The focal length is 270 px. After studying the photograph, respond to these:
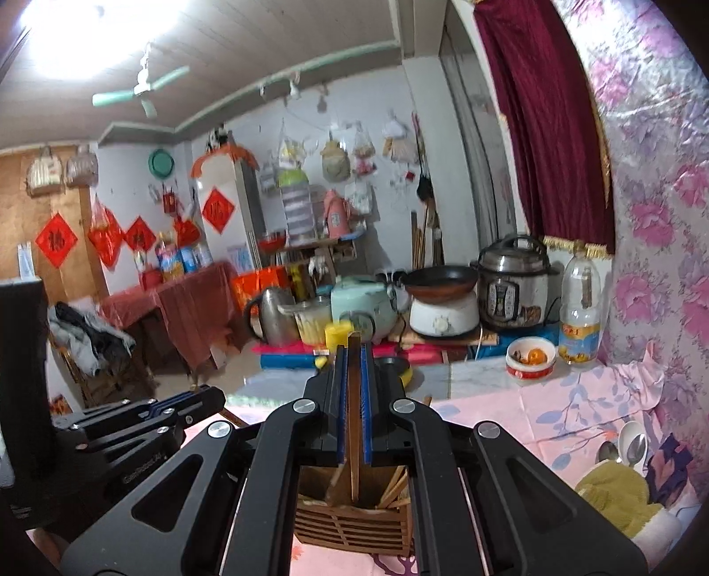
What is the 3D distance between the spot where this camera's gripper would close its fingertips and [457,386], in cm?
52.6

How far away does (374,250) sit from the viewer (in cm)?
241.1

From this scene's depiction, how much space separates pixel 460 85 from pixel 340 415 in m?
2.443

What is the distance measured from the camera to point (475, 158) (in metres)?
1.829

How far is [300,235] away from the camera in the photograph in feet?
6.976

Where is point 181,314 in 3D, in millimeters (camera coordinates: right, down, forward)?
(-1111, 198, 1490)

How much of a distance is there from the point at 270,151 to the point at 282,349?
6.905 feet

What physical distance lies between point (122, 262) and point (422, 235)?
8.965ft

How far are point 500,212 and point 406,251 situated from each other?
0.888 metres

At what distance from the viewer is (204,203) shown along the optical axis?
224.6cm

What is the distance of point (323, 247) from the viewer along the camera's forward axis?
209.9 centimetres

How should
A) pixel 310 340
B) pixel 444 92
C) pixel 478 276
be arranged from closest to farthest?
1. pixel 478 276
2. pixel 310 340
3. pixel 444 92

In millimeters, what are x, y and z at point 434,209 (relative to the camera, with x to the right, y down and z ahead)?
(650, -605, 2103)

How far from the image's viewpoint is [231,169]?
2093 millimetres

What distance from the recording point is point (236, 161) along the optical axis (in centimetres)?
211.2

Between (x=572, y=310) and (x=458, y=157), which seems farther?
(x=458, y=157)

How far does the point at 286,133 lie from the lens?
224.8 cm

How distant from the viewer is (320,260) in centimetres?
203.4

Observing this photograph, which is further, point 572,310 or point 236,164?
point 236,164

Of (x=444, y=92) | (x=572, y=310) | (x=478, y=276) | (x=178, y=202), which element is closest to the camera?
(x=572, y=310)

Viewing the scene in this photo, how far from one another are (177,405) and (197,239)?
2.944 meters

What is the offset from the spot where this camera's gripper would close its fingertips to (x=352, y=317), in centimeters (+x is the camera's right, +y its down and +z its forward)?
(-1.1, 6.9, 71.3)

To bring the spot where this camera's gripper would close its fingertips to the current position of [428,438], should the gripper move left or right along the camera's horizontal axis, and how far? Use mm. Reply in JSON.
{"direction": "right", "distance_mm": 18}

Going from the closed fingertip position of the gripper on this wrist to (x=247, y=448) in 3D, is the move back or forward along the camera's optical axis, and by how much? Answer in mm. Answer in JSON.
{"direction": "back", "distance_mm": 66}

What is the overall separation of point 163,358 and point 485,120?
345.8 cm

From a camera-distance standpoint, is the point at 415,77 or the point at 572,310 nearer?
the point at 572,310

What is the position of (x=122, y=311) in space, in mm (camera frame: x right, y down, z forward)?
(-1594, 194, 1361)
